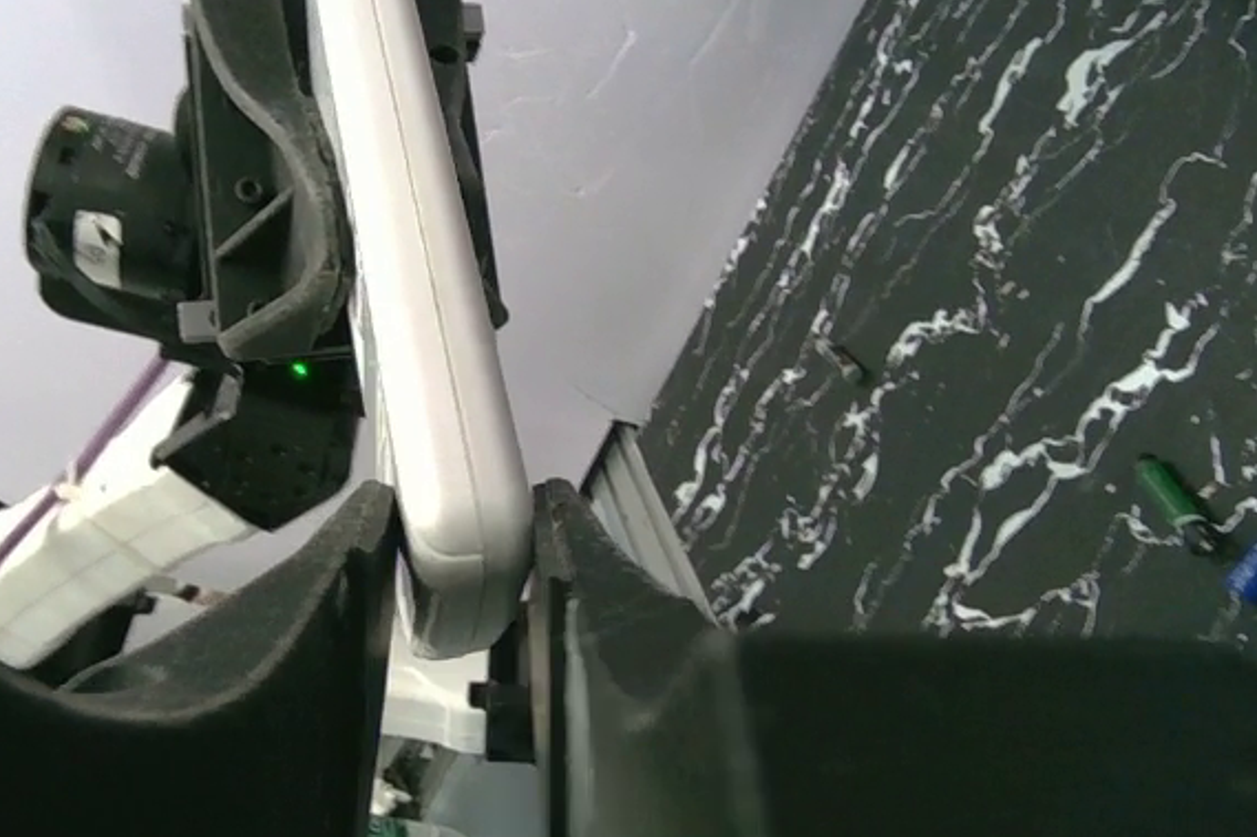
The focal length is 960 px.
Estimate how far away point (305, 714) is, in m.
0.080
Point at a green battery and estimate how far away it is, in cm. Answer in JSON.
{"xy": [1176, 502], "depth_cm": 33.2}
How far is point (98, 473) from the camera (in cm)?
40.3
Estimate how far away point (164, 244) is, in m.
0.302
